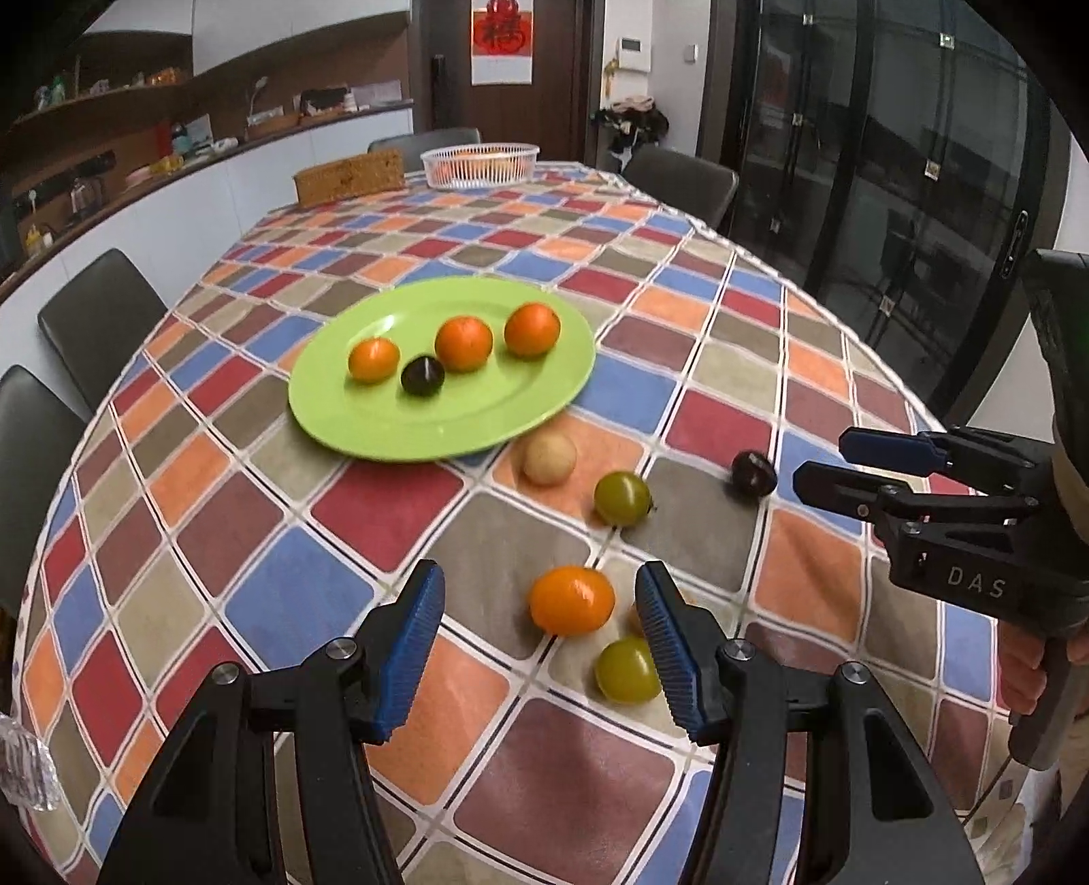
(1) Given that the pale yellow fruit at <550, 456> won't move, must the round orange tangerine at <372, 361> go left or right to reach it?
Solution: Right.
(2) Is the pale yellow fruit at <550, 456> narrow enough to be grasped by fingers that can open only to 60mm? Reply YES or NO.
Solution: YES.
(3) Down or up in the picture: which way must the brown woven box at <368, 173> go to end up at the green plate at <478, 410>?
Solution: Down.
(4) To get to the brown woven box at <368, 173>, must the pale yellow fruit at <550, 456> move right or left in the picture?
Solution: Left.
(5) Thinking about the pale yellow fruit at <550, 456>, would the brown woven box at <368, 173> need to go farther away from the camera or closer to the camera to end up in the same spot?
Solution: Closer.
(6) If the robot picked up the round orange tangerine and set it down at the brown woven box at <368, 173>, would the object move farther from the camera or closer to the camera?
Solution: Farther.
